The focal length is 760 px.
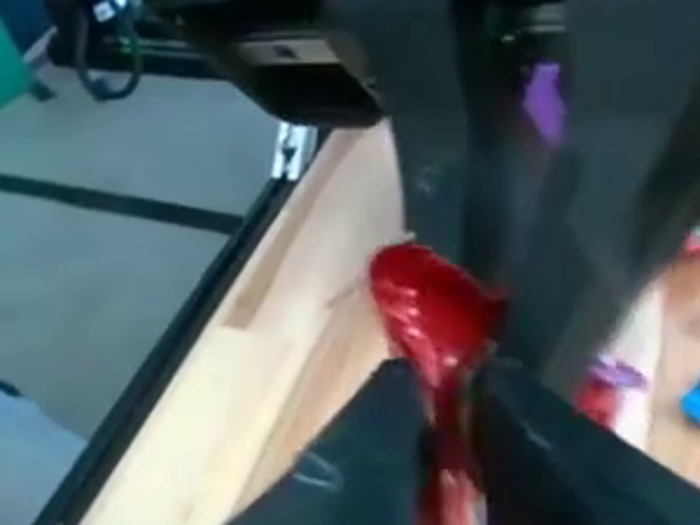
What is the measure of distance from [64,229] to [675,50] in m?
1.918

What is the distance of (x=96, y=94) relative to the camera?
236.3 cm

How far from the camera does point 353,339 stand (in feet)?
1.304

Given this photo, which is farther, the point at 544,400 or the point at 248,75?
the point at 248,75

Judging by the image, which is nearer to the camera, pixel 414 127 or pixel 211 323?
pixel 414 127

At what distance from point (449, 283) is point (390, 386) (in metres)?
0.031

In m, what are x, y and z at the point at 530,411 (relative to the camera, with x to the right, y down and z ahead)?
(0.021, 0.017, 0.086)

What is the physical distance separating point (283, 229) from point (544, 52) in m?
0.334

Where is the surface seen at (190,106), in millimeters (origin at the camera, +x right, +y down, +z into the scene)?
(-465, -458, 2252)

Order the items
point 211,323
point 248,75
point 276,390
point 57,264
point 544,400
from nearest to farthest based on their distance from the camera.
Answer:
point 544,400 → point 248,75 → point 276,390 → point 211,323 → point 57,264

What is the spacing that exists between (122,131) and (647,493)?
2255 millimetres

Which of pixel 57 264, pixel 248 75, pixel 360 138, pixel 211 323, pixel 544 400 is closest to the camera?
pixel 544 400

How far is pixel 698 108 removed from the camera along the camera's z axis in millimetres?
116

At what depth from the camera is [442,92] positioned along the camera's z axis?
130 millimetres

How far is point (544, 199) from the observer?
4.69 inches

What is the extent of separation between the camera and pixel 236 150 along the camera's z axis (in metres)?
2.039

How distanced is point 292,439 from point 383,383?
0.271m

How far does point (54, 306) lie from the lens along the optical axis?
5.476 feet

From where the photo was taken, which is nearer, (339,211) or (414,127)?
(414,127)

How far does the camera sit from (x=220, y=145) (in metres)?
2.069

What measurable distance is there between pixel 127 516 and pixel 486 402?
0.283 meters

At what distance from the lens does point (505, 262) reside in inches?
5.29

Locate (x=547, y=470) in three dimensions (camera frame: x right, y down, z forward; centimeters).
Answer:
(2.0, 2.1, 7.4)
